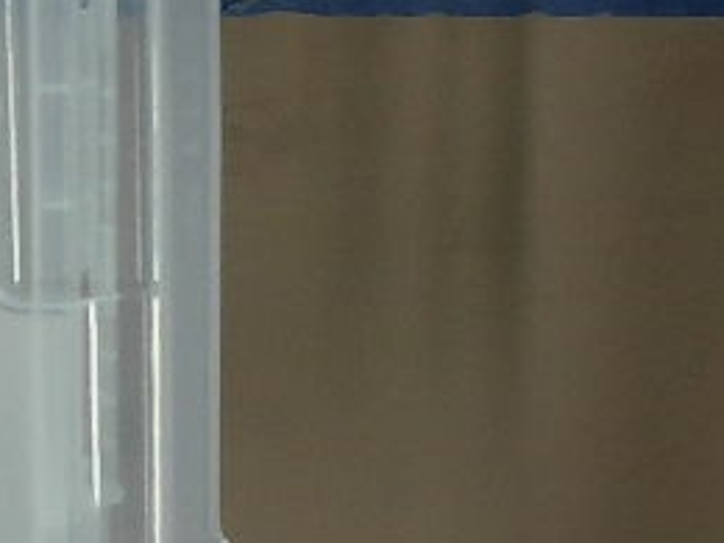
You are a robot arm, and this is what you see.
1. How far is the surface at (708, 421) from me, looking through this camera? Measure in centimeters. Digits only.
51.7
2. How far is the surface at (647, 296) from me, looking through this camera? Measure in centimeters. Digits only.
50.2
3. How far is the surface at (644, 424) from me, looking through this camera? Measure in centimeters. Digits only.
51.4
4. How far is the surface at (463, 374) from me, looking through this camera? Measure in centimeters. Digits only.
50.1
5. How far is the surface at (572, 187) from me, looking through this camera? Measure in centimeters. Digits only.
48.8
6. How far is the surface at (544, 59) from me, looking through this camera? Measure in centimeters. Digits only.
47.5
